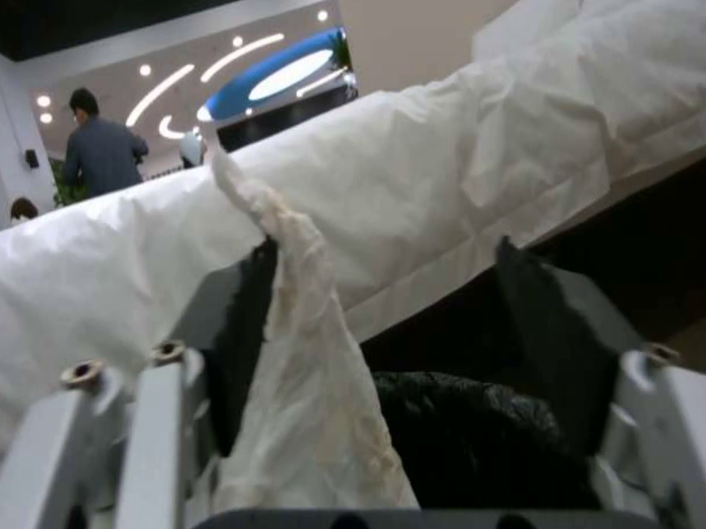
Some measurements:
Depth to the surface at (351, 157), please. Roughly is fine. 48 centimetres.
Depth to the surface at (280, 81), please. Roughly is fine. 490 centimetres.
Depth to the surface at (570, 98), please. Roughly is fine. 53 centimetres.
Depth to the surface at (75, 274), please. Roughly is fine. 42 centimetres.
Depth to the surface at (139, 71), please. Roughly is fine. 472 centimetres.
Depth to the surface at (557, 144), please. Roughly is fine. 53 centimetres.
